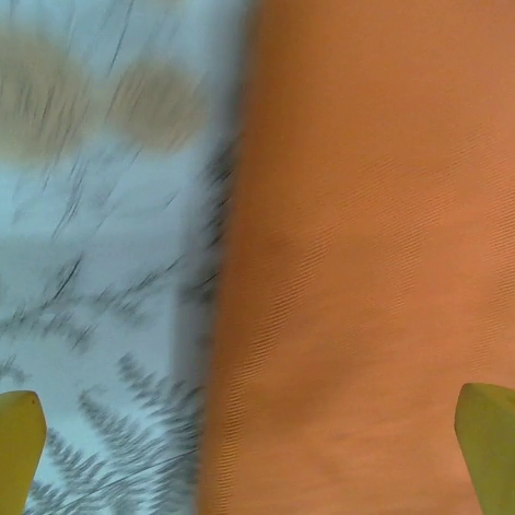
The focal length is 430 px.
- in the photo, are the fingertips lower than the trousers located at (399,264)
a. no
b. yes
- b
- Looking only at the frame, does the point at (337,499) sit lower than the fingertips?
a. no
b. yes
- b
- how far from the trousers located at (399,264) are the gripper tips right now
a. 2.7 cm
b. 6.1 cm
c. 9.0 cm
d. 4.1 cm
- c
